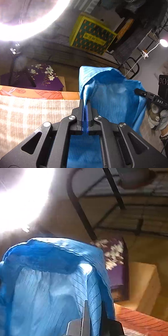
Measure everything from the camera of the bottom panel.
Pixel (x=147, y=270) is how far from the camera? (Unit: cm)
49 centimetres.
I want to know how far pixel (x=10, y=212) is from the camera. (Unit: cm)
Around 42 centimetres.
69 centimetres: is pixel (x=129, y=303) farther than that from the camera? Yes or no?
no
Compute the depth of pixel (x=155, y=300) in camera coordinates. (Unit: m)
Roughly 0.52 metres from the viewpoint.
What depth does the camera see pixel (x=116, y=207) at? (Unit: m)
Its depth is about 1.07 metres.
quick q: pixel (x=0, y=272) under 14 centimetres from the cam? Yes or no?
no
